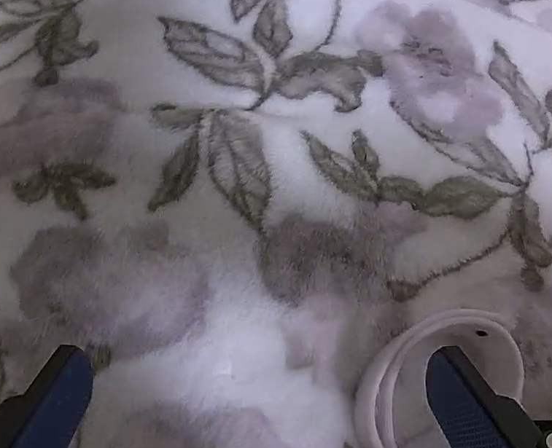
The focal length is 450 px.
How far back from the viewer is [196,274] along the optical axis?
141 mm

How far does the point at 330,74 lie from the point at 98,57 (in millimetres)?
94

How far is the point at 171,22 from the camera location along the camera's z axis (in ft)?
0.558

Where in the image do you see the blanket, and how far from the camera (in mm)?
(230,78), 165 mm

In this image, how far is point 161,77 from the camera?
162mm

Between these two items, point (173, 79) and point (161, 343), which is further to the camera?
point (173, 79)

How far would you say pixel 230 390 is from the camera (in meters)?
0.131

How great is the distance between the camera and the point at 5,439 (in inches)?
2.61

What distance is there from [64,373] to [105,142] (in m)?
0.085

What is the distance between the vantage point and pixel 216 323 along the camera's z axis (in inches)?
5.39

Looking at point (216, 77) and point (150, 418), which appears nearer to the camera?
point (150, 418)

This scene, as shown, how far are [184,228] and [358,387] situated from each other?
77 mm

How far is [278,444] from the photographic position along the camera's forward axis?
0.418ft

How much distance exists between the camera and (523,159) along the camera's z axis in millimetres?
173

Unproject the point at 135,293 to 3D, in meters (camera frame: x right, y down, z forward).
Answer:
(-0.044, 0.022, 0.136)

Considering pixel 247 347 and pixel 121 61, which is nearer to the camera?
pixel 247 347

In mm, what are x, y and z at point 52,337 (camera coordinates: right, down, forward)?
(-71, 37, 128)

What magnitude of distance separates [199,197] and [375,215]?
0.061 meters

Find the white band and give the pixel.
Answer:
(477, 336)
